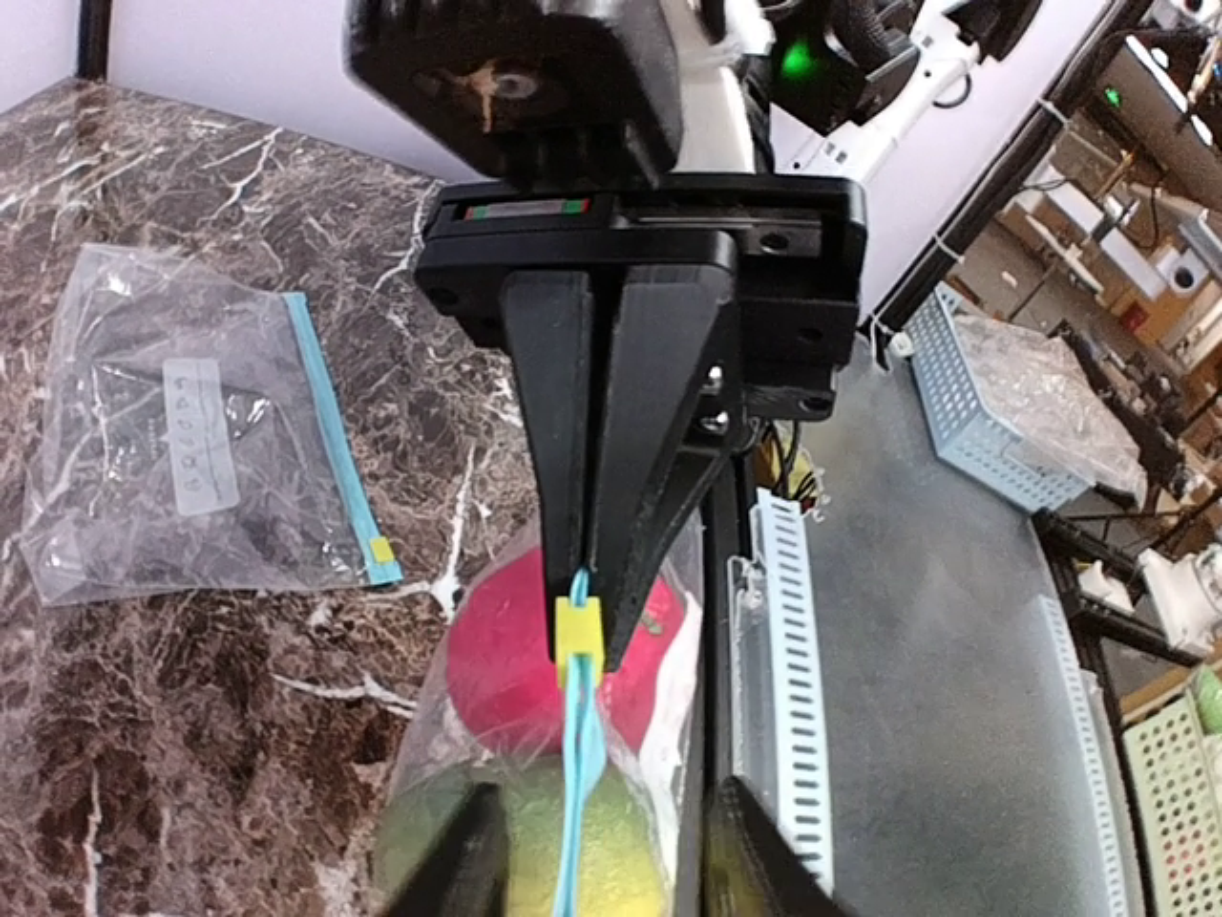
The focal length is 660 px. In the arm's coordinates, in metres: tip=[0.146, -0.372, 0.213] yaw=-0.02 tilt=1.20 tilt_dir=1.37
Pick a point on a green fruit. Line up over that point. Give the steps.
Green fruit: pixel (621, 883)
Where the gripper would land: (532, 842)
Error right in the picture ≈ 0.020 m
Error up in the picture ≈ -0.009 m
Picture right, in the arm's axes = (cos(yaw), sin(yaw)) = (cos(-0.02), sin(-0.02)) = (1.000, -0.020)
Picture up, in the arm's axes = (-sin(yaw), cos(yaw)) = (0.020, 1.000)
Move = error right × picture right + error up × picture up = 0.020 × (1.000, -0.020) + (-0.009) × (0.020, 1.000) = (0.020, -0.009) m
New position = tip + move = (0.146, -0.372) + (0.020, -0.009) = (0.166, -0.381) m
Distance to move = √(0.020² + (-0.009)²) = 0.022 m
Lined up already (within 0.02 m)? 0.022 ≥ 0.02, so no
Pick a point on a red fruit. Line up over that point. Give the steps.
Red fruit: pixel (503, 686)
Where the gripper would land: (532, 842)
Error right in the picture ≈ 0.000 m
Error up in the picture ≈ 0.047 m
Picture right, in the arm's axes = (cos(yaw), sin(yaw)) = (cos(-0.02), sin(-0.02)) = (1.000, -0.020)
Picture up, in the arm's axes = (-sin(yaw), cos(yaw)) = (0.020, 1.000)
Move = error right × picture right + error up × picture up = 0.000 × (1.000, -0.020) + 0.047 × (0.020, 1.000) = (0.001, 0.047) m
New position = tip + move = (0.146, -0.372) + (0.001, 0.047) = (0.147, -0.325) m
Distance to move = √(0.001² + 0.047²) = 0.047 m
Lined up already (within 0.02 m)? 0.047 ≥ 0.02, so no
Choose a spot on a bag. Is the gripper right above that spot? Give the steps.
Bag: pixel (193, 467)
Where the gripper would land: (532, 842)
Error right in the picture ≈ -0.149 m
Error up in the picture ≈ 0.181 m
Picture right, in the arm's axes = (cos(yaw), sin(yaw)) = (cos(-0.02), sin(-0.02)) = (1.000, -0.020)
Picture up, in the arm's axes = (-sin(yaw), cos(yaw)) = (0.020, 1.000)
Move = error right × picture right + error up × picture up = -0.149 × (1.000, -0.020) + 0.181 × (0.020, 1.000) = (-0.145, 0.184) m
New position = tip + move = (0.146, -0.372) + (-0.145, 0.184) = (0.001, -0.188) m
Distance to move = √((-0.145)² + 0.184²) = 0.234 m
Lined up (within 0.02 m)? 0.234 ≥ 0.02, so no
